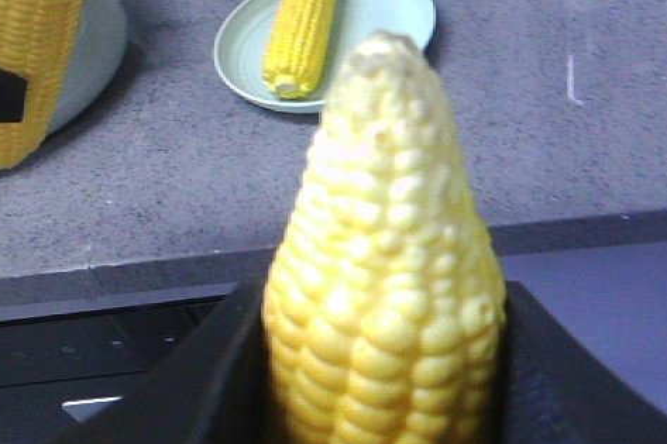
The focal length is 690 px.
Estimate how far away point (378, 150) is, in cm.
9.0
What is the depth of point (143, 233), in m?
0.509
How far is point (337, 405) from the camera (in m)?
0.092
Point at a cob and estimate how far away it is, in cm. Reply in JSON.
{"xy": [385, 295], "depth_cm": 9.0}
